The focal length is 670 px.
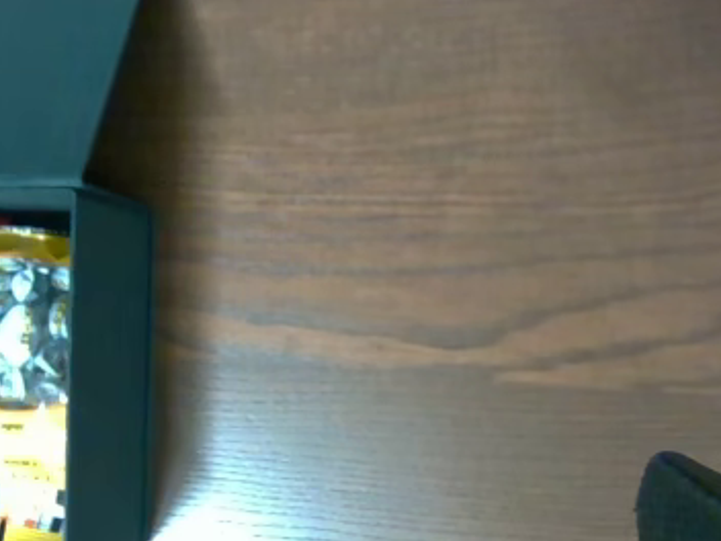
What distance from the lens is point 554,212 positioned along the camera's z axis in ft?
1.086

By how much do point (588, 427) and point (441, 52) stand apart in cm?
19.7

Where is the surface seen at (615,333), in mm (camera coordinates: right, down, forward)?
(120, 30, 327)

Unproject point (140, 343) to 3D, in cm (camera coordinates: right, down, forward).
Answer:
(-11.2, 3.7, 33.1)

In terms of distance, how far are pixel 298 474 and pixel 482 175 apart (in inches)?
6.95

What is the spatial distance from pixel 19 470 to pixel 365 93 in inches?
9.69

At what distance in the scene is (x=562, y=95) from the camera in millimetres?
332

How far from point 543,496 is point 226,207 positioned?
213 millimetres

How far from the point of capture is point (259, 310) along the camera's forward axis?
342 millimetres

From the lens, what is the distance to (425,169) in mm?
337

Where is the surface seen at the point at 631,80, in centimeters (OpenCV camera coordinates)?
(13.0, -9.1, 33.0)

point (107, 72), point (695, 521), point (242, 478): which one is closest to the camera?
point (695, 521)

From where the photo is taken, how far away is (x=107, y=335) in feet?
0.980

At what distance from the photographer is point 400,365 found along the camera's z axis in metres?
0.335

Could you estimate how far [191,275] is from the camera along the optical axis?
1.134 feet

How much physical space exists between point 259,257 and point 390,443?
115 mm

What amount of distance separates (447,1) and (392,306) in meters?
0.157

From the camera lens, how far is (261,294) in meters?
0.342

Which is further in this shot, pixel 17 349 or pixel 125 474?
pixel 125 474

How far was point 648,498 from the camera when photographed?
0.316ft

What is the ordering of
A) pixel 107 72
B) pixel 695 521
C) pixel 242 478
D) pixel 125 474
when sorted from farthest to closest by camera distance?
pixel 242 478, pixel 125 474, pixel 107 72, pixel 695 521

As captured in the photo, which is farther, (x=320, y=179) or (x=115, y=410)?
(x=320, y=179)

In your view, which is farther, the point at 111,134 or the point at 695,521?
the point at 111,134
